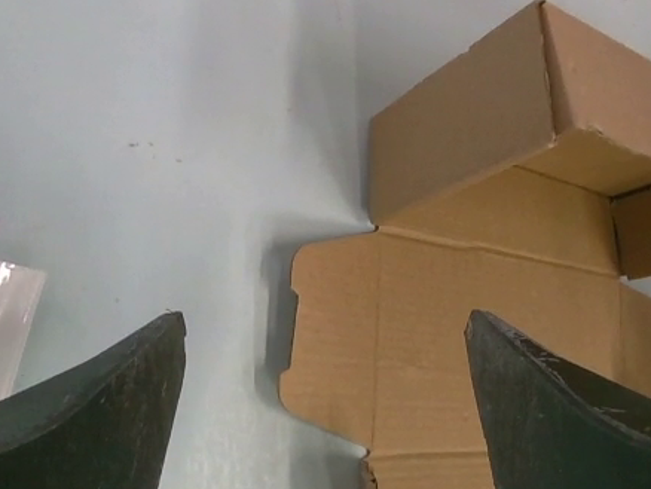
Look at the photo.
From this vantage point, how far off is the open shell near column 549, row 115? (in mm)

141 millimetres

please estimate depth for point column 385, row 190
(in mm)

207 millimetres

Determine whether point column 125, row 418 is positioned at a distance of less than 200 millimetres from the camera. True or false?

true

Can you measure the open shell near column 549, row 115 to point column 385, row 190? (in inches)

3.0 inches

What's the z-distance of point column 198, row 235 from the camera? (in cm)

18.2 centimetres

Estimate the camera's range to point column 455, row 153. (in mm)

172 millimetres

